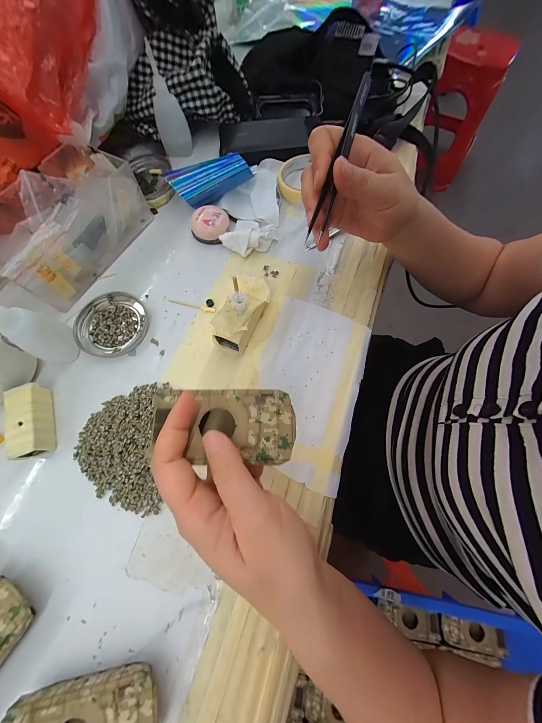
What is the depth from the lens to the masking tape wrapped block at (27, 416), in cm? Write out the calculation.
Edges: (30, 382), (30, 456)
Physical size across the view: about 7.2 cm
Apparent size = 456 - 382 = 74 px
Focal length: about 250 px
Distance = focal length * physical size / apparent size = 250 * 7.2 / 74 = 24.3 cm
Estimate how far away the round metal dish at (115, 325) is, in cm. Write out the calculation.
Edges: (73, 326), (148, 325)
Physical size across the view: about 8.7 cm
Apparent size = sqrt((148 - 73)^2 + (326 - 325)^2) = 75 px
Distance = focal length * physical size / apparent size = 250 * 8.7 / 75 = 29.0 cm
